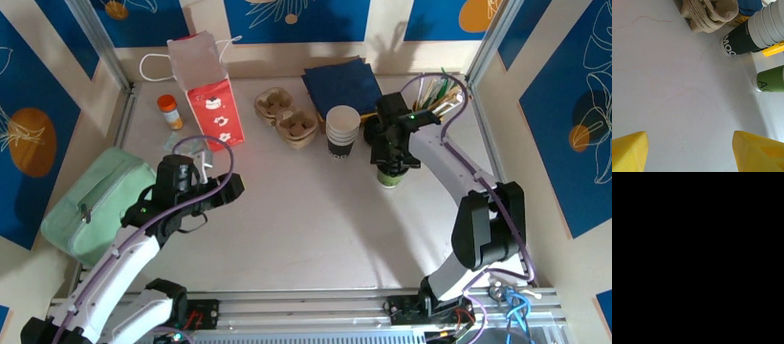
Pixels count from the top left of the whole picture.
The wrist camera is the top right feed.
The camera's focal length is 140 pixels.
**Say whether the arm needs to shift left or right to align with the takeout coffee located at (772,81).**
Right

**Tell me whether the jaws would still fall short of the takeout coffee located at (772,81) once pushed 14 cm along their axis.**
Yes

